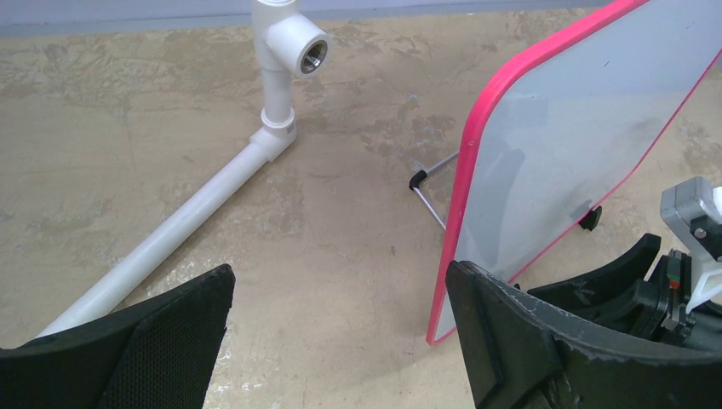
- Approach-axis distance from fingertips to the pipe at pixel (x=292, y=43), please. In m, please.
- 0.175 m
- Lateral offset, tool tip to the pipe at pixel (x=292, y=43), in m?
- 0.043 m left
